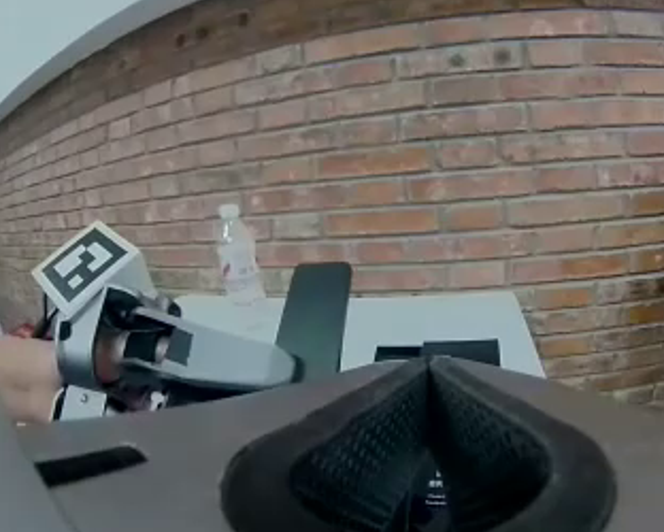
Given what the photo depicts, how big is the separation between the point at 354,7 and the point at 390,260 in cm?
52.1

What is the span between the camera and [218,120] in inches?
27.91

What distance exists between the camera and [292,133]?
0.65 meters

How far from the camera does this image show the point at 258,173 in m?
0.70

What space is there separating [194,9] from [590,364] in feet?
4.11

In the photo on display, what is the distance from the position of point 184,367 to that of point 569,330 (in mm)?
674

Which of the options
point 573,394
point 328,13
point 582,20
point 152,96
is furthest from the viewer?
point 152,96

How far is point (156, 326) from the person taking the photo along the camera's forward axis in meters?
0.21

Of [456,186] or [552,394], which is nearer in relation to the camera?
[552,394]

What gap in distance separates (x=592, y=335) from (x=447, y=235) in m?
0.39

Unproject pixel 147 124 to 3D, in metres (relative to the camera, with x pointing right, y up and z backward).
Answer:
(-0.510, 0.348, -0.802)

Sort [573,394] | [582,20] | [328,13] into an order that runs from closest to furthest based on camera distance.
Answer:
1. [573,394]
2. [582,20]
3. [328,13]

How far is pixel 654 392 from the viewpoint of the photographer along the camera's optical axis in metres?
0.52

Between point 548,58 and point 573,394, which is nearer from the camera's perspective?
point 573,394

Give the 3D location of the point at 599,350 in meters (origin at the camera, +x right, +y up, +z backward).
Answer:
(0.550, -0.211, -0.541)

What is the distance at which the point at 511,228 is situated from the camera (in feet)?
1.76

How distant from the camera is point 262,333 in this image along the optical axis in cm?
62.9

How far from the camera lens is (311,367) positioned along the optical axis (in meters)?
0.21

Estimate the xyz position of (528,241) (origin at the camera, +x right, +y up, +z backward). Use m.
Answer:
(0.366, 0.036, -0.530)

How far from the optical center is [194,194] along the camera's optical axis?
0.79m

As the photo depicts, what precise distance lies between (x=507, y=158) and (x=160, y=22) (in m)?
0.93

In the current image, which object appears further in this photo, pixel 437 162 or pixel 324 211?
pixel 324 211

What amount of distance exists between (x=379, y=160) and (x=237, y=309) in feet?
1.28
